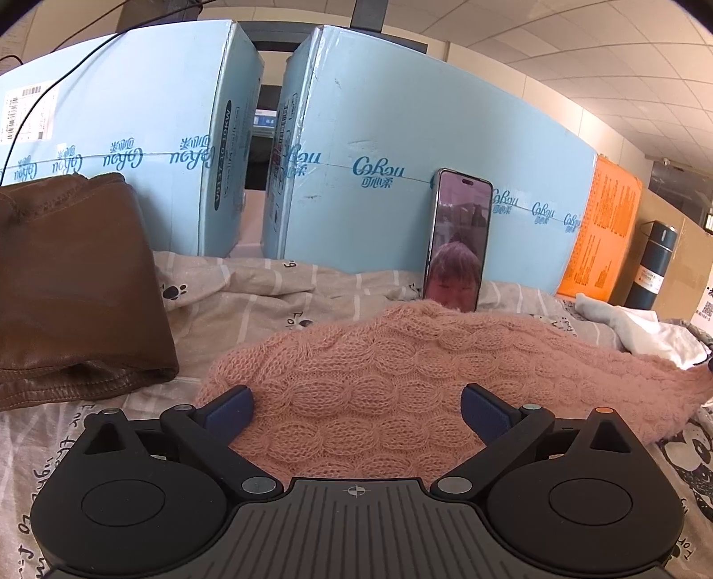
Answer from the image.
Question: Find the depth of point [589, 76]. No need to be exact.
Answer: Point [589, 76] sits 2627 millimetres from the camera.

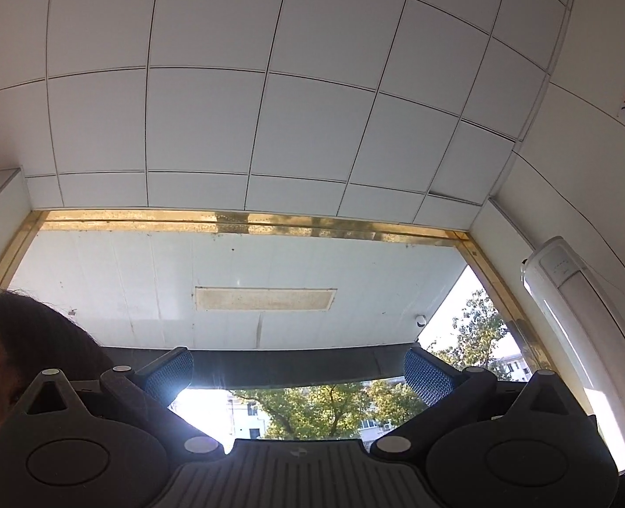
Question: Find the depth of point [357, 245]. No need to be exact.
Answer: Point [357, 245] sits 2515 millimetres from the camera.

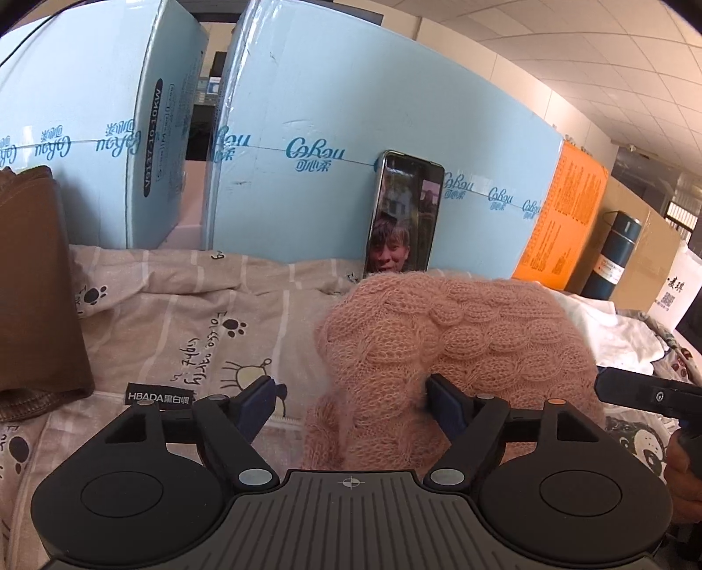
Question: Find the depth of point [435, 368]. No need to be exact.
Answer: Point [435, 368] sits 137 millimetres from the camera.

